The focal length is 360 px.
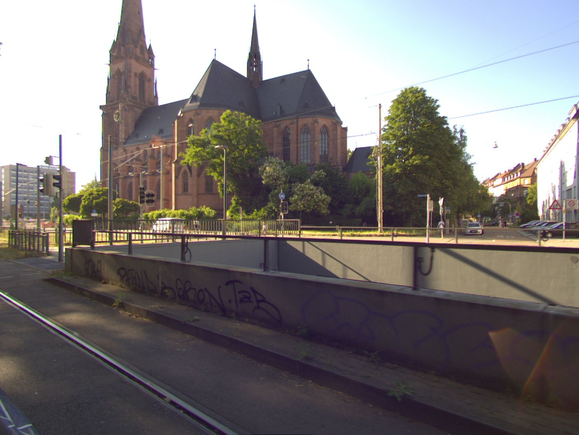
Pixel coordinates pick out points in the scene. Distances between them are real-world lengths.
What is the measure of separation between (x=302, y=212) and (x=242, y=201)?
52.1 ft

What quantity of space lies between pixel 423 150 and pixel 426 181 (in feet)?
10.9

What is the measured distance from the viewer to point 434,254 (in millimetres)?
28250

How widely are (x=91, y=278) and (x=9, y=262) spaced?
11.6 metres

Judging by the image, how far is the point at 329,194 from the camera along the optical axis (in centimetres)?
4948

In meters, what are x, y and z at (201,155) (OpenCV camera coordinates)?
(-12.72, -8.71, 51.73)

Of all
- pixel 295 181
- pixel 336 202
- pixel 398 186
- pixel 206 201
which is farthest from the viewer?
pixel 206 201

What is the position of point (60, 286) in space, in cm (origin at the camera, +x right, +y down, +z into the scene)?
(-598, 175, 930)

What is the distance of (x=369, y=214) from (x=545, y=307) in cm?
3661

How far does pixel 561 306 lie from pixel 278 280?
934 centimetres

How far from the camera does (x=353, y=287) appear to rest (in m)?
12.6

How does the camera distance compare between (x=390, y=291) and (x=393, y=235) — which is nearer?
(x=390, y=291)

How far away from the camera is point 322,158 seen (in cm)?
6921

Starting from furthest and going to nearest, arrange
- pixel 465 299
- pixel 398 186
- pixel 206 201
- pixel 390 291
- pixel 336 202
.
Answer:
1. pixel 206 201
2. pixel 336 202
3. pixel 398 186
4. pixel 390 291
5. pixel 465 299

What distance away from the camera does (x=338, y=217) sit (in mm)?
49939

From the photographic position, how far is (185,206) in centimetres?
6239

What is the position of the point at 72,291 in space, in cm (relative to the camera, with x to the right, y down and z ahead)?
(-536, 178, 880)

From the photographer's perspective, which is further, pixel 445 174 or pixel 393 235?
pixel 393 235

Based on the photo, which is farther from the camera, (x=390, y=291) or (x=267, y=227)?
(x=267, y=227)

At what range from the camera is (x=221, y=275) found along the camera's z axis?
12876 mm

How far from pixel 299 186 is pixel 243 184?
13.8m

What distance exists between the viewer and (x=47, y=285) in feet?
34.6

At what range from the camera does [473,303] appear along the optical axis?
1012 centimetres
